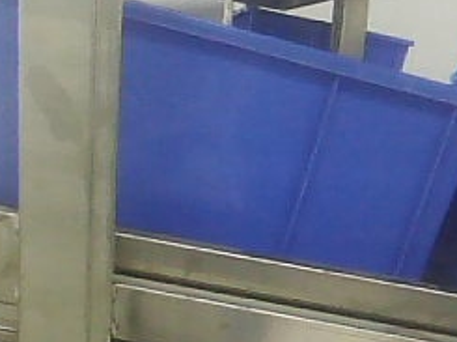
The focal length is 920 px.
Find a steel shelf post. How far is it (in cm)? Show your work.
Pixel: (71, 180)
Edge pixels: (21, 180), (115, 180)
Apparent span = 115 − 21 = 94 px
Actual span ≈ 6.1 cm
Depth = focal length × actual span ÷ apparent span = 920 × 6.1 ÷ 94 = 59.7 cm
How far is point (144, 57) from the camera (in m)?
0.691
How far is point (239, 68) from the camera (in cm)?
70.3
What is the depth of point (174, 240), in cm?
66.5
